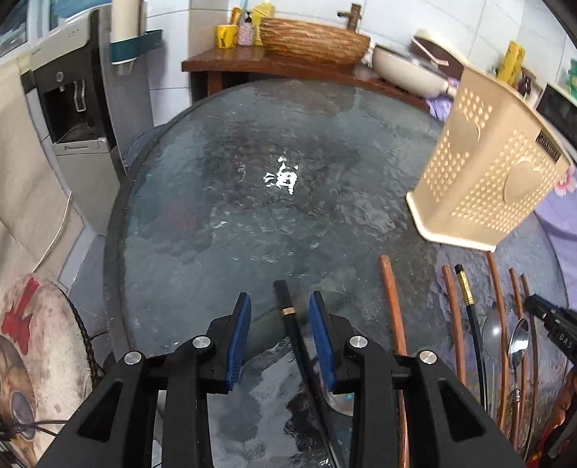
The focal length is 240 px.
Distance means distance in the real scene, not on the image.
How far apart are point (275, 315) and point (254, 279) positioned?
0.027 meters

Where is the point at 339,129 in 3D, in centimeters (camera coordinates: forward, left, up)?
(30.6, -7.4, 14.8)

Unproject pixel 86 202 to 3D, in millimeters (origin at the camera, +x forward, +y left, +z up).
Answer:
(693, 832, 137)

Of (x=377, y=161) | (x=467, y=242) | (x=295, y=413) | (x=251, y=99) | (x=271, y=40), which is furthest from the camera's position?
(x=271, y=40)

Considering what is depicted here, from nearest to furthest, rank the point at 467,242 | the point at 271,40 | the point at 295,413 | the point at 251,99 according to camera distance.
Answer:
1. the point at 295,413
2. the point at 467,242
3. the point at 251,99
4. the point at 271,40

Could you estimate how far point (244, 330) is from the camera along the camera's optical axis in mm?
94

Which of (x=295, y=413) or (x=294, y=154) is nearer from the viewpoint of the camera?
(x=295, y=413)

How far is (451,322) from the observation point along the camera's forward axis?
0.146 metres

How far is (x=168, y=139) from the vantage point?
236 mm

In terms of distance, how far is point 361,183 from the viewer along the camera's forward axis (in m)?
0.231

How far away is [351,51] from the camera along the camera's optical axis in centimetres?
54.5

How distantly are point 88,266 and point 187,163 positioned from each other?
1.011 metres

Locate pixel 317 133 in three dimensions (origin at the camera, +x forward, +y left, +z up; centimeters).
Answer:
(28.5, -3.9, 13.2)

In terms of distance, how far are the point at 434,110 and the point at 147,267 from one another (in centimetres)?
86.5

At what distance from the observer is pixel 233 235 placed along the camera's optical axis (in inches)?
6.62

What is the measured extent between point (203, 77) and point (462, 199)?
0.867m

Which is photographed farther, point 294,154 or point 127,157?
point 127,157

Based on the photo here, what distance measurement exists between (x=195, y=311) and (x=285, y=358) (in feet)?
0.199

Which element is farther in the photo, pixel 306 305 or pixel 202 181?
pixel 202 181

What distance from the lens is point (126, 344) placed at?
0.105 meters

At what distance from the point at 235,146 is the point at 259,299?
17.4 centimetres

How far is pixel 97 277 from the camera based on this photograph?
2.497 feet

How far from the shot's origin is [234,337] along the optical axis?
0.080 metres
